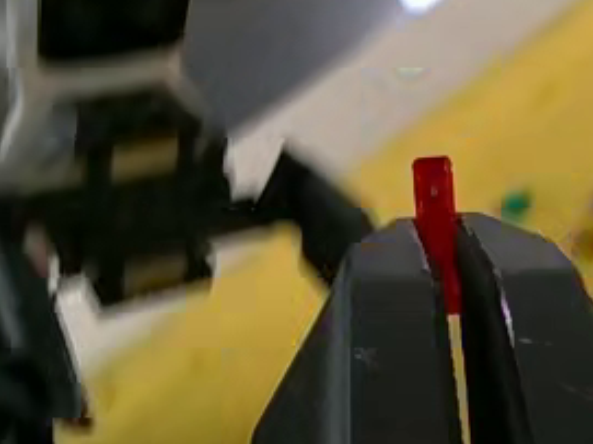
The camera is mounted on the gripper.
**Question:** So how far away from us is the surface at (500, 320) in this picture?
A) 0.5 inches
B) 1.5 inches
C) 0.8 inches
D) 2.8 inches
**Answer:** D

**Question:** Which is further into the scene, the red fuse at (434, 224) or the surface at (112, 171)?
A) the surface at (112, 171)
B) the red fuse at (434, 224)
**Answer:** A

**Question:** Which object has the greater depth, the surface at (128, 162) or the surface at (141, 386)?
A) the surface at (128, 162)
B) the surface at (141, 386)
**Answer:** B

